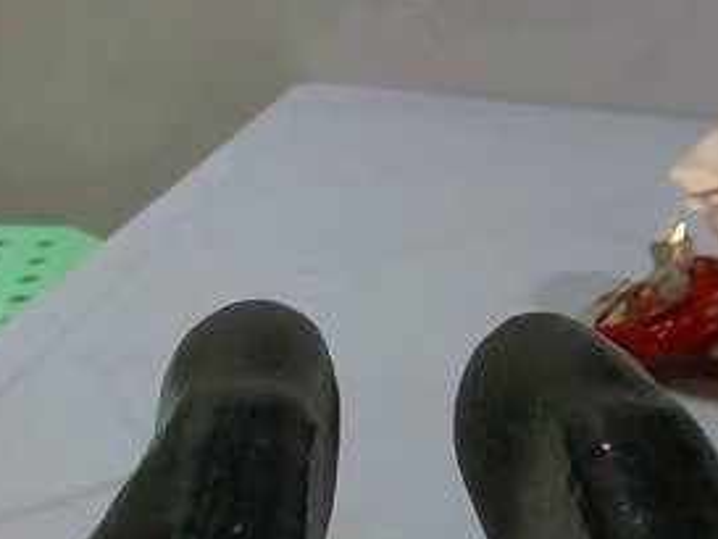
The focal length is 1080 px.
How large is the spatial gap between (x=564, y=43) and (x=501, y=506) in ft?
2.787

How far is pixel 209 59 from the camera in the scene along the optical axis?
0.933 meters

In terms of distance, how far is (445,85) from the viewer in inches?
36.19

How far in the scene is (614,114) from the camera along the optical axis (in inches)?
35.23

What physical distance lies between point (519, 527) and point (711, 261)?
0.331 meters

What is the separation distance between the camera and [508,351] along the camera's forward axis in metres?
0.098

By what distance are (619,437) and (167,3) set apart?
0.900 metres

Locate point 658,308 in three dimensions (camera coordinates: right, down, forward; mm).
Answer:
(108, 15, 387)

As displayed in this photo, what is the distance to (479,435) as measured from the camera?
101mm

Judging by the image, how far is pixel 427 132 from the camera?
0.793 meters

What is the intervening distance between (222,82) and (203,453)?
2.923 ft

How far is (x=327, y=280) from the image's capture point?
19.02 inches

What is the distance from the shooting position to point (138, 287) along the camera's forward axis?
0.457 m

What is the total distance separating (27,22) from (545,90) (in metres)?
0.460

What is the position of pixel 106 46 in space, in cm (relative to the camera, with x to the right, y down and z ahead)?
(-22.3, -19.7, 94.0)

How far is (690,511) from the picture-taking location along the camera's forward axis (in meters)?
0.068

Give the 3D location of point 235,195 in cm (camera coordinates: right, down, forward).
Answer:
(-6.9, -4.1, 59.6)

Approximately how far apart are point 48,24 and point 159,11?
0.337 ft
